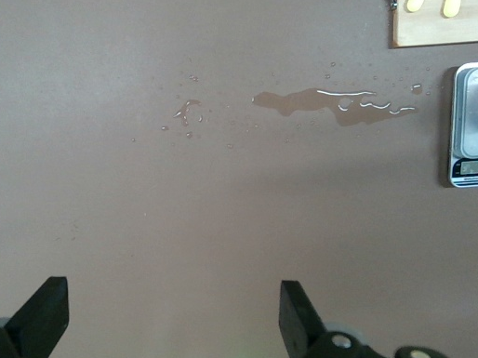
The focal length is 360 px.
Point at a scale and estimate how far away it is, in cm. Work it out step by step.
Location: (474, 123)
Edge pixels: (470, 63), (470, 186)
Size in the image = 186 − 63 = 123 px
Real size ≈ 20.2 cm
Distance = focal length × real size ÷ size in the image = 360 × 20.2 ÷ 123 = 59.1 cm
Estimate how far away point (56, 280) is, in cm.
15.1
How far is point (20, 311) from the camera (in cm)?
12.0
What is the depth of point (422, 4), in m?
0.552
